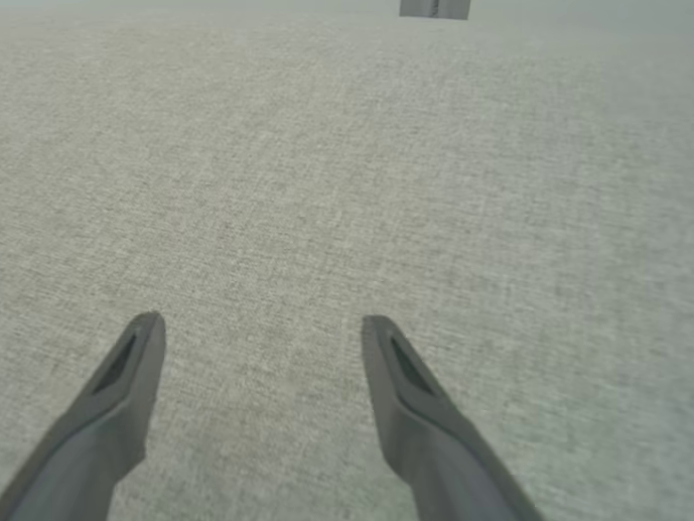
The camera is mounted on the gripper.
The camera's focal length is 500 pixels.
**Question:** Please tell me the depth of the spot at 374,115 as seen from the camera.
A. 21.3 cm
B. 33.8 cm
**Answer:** A. 21.3 cm

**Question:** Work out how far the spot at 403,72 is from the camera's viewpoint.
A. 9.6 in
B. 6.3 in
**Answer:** A. 9.6 in

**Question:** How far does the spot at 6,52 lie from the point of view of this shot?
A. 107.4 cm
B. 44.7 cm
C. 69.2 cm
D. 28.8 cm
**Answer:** D. 28.8 cm

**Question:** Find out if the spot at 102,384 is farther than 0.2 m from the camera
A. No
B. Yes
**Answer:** A. No

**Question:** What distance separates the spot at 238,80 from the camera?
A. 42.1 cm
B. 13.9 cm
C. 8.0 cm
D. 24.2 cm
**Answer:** D. 24.2 cm

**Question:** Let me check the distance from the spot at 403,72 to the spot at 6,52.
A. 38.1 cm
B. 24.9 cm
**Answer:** B. 24.9 cm

